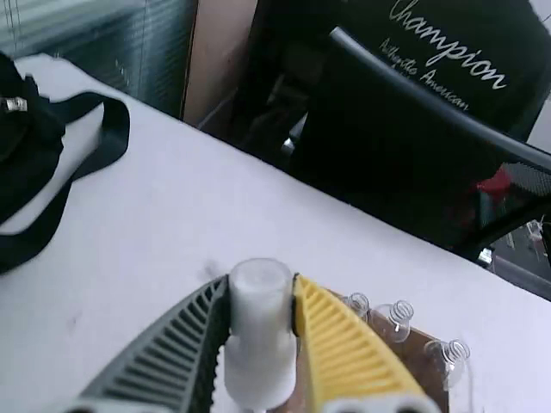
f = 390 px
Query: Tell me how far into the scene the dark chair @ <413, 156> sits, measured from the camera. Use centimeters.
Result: 66.2 centimeters
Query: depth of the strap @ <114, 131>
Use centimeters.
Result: 56.5 centimeters
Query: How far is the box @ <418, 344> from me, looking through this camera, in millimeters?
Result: 432 millimeters
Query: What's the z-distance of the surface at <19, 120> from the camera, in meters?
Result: 0.427 meters
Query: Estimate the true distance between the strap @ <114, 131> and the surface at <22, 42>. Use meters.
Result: 0.288 meters
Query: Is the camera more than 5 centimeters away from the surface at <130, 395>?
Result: Yep
